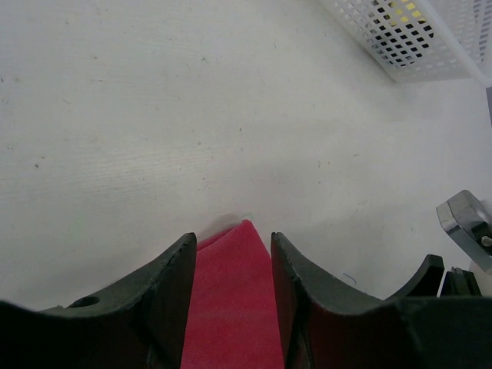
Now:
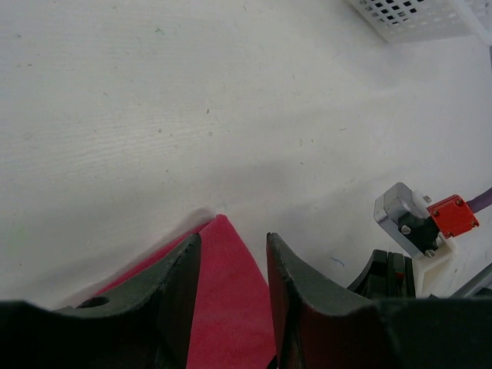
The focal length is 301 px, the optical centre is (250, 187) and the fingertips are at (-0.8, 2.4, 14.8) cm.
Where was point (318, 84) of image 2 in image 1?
[335, 114]
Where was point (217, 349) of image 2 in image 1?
[235, 349]
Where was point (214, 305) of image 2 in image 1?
[235, 305]
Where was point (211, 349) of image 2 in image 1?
[230, 349]
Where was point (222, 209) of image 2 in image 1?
[249, 216]
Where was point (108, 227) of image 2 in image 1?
[150, 224]
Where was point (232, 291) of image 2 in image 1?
[254, 293]
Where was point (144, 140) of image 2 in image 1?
[185, 150]
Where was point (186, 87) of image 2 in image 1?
[223, 108]
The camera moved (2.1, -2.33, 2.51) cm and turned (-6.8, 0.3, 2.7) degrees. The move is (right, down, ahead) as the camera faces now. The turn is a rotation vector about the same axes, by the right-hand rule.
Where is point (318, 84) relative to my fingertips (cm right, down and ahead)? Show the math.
Match in image 1: (335, 114)
Lens distortion: small
With the camera's turn undone = (335, 114) rotated by (6.8, -0.3, -2.7) degrees = (332, 71)
Parallax in x = 332 − 318 = 14 px
Pixels from centre = 332 − 250 = 82 px
Depth = (focal length × move right − pixels from centre × move ahead) ÷ parallax = (301 × 2.1 − 82 × 2.51) ÷ 14 = (632.1 − 205.82) ÷ 14 = 426.28 ÷ 14 = 30.4 cm
Right of the camera = (x − centre x) × depth ÷ focal length = (318 − 250) × 30.4 ÷ 301 = 6.9 cm
Down from the camera = (y − centre y) × depth ÷ focal length = (84 − 187) × 30.4 ÷ 301 = -10.4 cm
From the fingertips = (right, down, depth) − fingertips = (6.9, -10.4, 30.4) − (-0.8, 2.4, 14.8) = (7.7, -12.8, 15.6) cm
Would closing now pinch that exact spot? no
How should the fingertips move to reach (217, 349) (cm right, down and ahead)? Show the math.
Match in image 1: (235, 349)
Lens distortion: small
With the camera's turn undone = (235, 349) rotated by (6.8, -0.3, -2.7) degrees = (241, 306)
Parallax in y = 306 − 349 = -43 px
Pixels from centre = 306 − 187 = 119 px
Depth = (focal length × move down − pixels from centre × move ahead) ÷ parallax = (301 × (-2.33) − 119 × 2.51) ÷ (-43) = (-701.33 − 298.69) ÷ (-43) = -1000.02 ÷ (-43) = 23.3 cm
Right of the camera ≈ -2.6 cm
Down from the camera ≈ 12.7 cm
From the fingertips = (right, down, depth) − fingertips = (-2.6, 12.7, 23.3) − (-0.8, 2.4, 14.8) = (-1.8, 10.3, 8.5) cm
Would closing now pinch that exact spot? no
